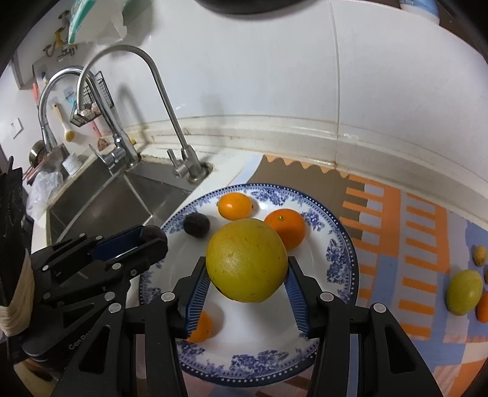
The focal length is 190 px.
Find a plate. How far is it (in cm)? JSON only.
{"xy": [258, 346], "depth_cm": 11.8}
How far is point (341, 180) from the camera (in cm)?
22.2
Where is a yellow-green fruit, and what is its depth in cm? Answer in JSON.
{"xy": [246, 254], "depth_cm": 8.6}
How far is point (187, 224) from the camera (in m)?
0.196
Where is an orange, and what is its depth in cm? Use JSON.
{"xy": [287, 222], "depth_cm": 16.1}
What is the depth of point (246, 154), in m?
0.308
